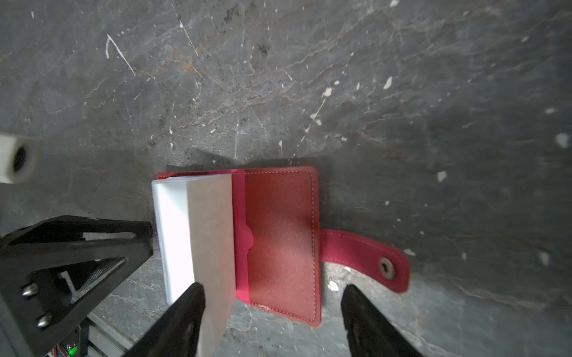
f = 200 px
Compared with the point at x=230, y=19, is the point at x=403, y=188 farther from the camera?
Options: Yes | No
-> No
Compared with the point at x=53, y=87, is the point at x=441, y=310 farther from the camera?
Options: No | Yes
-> No
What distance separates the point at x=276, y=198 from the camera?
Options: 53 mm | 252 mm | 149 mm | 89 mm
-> 149 mm
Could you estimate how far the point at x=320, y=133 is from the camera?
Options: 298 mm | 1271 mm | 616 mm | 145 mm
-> 145 mm
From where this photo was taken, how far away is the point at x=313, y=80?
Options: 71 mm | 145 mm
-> 145 mm
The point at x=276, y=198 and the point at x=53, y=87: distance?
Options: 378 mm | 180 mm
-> 378 mm
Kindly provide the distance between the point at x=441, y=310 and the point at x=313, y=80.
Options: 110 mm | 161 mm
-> 161 mm
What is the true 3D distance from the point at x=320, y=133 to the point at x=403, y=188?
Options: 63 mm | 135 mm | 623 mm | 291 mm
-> 63 mm
